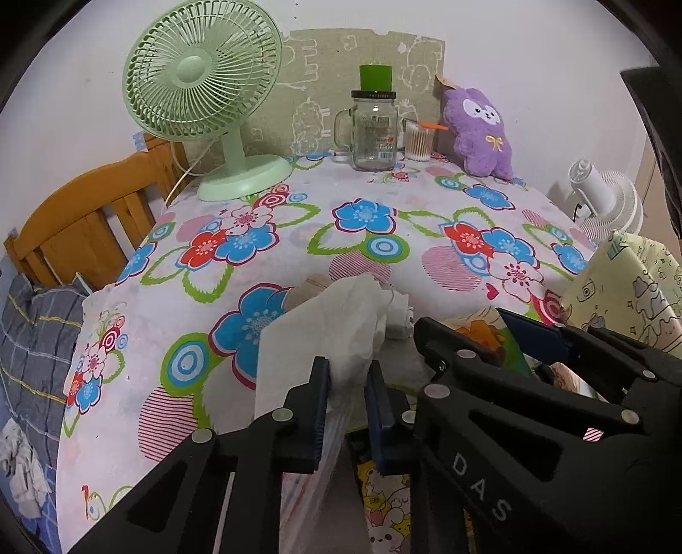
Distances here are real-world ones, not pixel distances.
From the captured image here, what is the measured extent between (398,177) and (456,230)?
0.164m

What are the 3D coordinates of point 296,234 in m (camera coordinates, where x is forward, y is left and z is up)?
(0.272, 0.051, 0.068)

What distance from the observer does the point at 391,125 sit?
34.7cm

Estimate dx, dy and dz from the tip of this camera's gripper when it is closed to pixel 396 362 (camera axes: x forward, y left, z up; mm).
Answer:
(36, -35, -8)

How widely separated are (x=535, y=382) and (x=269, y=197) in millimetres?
367

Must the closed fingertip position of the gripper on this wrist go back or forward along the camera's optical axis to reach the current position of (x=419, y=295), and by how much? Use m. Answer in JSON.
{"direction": "forward", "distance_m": 0.076}

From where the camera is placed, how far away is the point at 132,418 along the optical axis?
13.0 centimetres

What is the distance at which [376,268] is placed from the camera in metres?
0.229

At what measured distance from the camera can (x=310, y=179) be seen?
38.0 centimetres

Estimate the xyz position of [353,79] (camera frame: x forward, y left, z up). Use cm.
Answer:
(38.1, -1.9, 42.5)

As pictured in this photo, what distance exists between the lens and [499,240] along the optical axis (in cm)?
26.2

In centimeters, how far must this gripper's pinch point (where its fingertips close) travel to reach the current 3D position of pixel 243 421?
7.4

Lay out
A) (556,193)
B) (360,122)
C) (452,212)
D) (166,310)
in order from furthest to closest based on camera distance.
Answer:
(556,193) > (360,122) > (452,212) > (166,310)

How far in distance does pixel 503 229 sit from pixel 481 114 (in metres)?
0.284

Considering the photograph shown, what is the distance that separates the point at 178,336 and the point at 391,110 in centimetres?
41.4

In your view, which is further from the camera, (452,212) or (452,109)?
(452,109)

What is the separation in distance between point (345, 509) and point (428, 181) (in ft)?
1.377

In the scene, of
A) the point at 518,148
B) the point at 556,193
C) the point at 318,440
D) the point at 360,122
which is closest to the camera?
the point at 318,440

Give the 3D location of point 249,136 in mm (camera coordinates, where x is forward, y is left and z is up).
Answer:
(437, 191, 328)

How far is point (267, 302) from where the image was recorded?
0.675 ft

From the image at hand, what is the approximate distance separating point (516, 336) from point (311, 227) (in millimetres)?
228

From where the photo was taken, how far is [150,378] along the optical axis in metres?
0.155

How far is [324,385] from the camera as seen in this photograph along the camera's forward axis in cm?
9.2

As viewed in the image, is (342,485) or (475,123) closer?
(342,485)

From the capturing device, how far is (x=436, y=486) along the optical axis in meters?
0.049

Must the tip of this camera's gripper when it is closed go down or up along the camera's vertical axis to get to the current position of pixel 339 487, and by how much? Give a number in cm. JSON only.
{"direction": "down", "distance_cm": 6.7}

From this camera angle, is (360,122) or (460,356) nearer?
(460,356)
